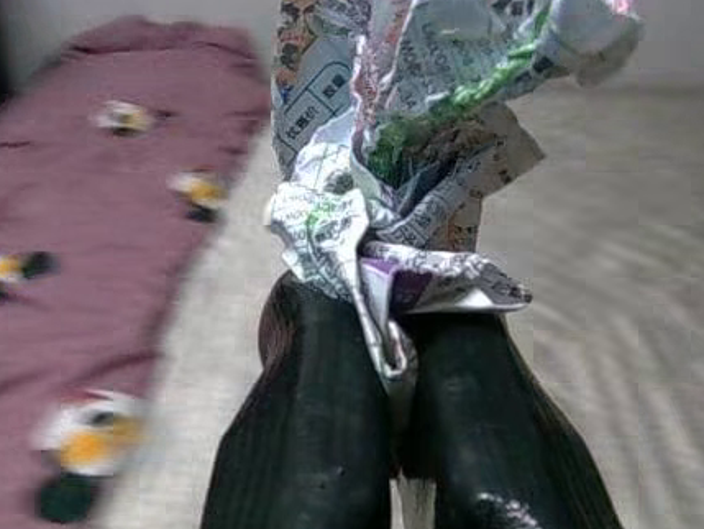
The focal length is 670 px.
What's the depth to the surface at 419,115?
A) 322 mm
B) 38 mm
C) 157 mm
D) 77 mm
D
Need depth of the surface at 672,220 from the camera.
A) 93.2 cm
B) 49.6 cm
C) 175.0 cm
A
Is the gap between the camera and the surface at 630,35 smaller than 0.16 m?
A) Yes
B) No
A
